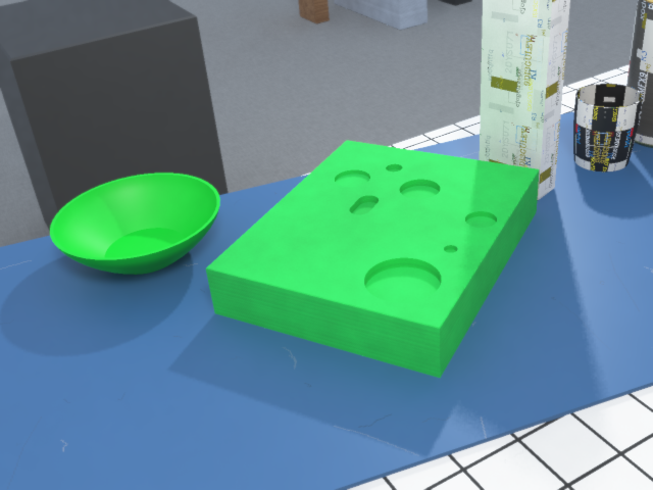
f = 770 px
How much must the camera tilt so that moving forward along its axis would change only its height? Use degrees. 57 degrees
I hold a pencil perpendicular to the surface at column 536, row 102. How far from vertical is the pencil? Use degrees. 90 degrees
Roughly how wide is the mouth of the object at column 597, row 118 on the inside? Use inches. 2 inches
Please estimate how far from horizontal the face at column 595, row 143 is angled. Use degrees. 86 degrees
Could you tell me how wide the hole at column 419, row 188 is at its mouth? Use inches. 1 inch
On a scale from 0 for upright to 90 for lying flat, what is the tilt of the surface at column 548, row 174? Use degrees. 0 degrees
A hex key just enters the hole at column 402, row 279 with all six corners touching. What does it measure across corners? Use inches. 2 inches
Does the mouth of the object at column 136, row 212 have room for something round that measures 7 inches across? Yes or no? no
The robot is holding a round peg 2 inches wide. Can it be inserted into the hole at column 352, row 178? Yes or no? no
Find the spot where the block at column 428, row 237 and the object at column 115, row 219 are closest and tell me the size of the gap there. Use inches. 1 inch
